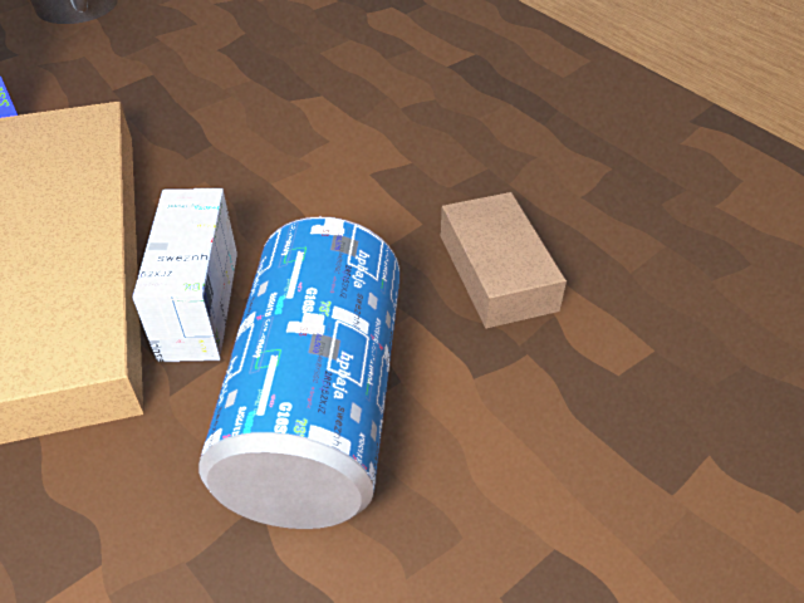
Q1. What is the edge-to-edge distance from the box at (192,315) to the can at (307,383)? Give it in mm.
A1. 18 mm.

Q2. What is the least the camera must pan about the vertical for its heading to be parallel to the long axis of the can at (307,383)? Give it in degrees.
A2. 5 deg.

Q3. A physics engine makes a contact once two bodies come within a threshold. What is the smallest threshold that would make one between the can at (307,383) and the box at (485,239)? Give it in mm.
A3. 40 mm.

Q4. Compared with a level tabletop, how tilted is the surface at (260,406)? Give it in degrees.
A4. 14 deg.

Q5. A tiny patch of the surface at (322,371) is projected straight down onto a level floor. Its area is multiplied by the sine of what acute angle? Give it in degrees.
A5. 70 deg.

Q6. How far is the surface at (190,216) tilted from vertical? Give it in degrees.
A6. 90 deg.

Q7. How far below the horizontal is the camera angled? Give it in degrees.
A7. 47 deg.

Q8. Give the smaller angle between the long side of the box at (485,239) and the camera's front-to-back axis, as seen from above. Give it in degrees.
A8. 17 deg.

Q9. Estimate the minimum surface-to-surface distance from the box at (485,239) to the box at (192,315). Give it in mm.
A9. 113 mm.

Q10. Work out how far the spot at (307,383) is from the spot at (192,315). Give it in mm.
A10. 92 mm.

